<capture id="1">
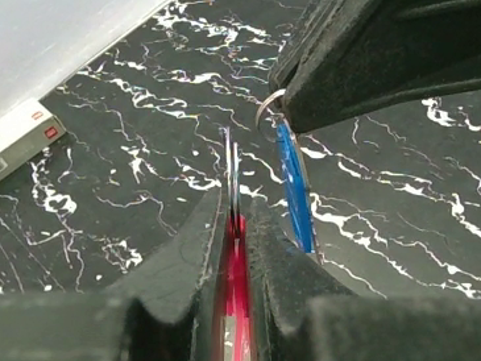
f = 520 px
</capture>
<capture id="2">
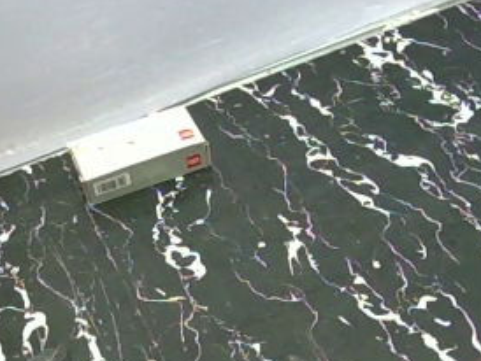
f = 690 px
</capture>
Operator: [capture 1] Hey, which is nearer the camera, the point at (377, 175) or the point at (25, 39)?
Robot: The point at (377, 175)
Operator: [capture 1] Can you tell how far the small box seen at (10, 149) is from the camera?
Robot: 570 millimeters
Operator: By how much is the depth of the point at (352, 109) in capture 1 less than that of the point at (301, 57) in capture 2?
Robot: 610 millimeters
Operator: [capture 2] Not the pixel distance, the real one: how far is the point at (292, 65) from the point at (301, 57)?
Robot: 17 millimeters
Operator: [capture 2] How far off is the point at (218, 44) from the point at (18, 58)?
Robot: 200 millimeters
